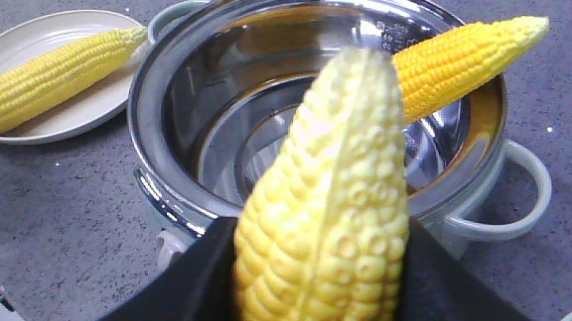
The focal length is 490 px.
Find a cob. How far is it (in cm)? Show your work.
Location: (58, 74)
Edge pixels: (56, 48), (79, 91)
Size in pixels = sqrt((79 - 56)**2 + (91 - 48)**2) = 49 px
True size ~ 4.6 cm
Distance from the camera = focal length * true size / size in pixels = 490 * 4.6 / 49 = 46.0 cm
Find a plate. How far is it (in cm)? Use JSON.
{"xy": [36, 37], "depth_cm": 56.9}
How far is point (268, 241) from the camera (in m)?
0.095
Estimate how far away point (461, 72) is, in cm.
30.9
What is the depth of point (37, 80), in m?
0.461
